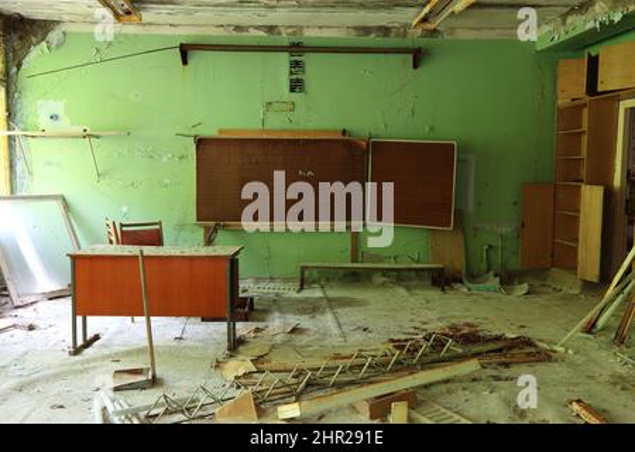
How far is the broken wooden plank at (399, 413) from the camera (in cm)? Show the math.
Edges: (399, 401), (399, 423)
True span ≈ 11.7 cm
Apparent span = 423 - 401 = 22 px
Focal length ≈ 600 px
Distance from the camera = focal length · true span / apparent span = 600 · 11.7 / 22 = 319.1 cm
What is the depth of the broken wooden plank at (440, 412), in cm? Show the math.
Edges: (410, 419), (471, 421)
True span ≈ 33.0 cm
Apparent span = √((471 - 410)² + (421 - 419)²) = 61 px
Distance from the camera = focal length · true span / apparent span = 600 · 33.0 / 61 = 324.6 cm
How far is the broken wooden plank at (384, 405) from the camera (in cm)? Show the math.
Edges: (357, 412), (417, 397)
True span ≈ 33.7 cm
Apparent span = √((417 - 357)² + (412 - 397)²) = 62 px
Distance from the camera = focal length · true span / apparent span = 600 · 33.7 / 62 = 326.1 cm
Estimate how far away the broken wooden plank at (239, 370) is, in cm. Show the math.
Edges: (220, 373), (252, 361)
True span ≈ 22.4 cm
Apparent span = √((252 - 220)² + (373 - 361)²) = 34 px
Distance from the camera = focal length · true span / apparent span = 600 · 22.4 / 34 = 395.3 cm
